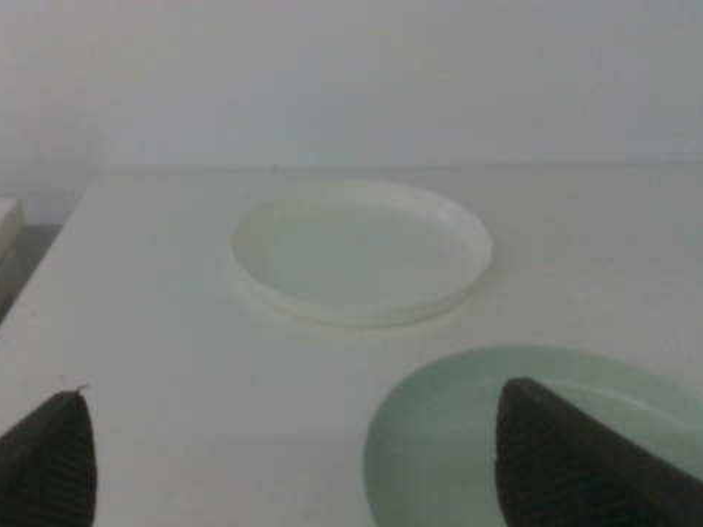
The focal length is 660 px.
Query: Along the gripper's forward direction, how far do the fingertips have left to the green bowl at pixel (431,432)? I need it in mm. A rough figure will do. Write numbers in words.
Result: One hundred eighty-seven millimetres
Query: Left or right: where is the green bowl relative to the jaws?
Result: Right
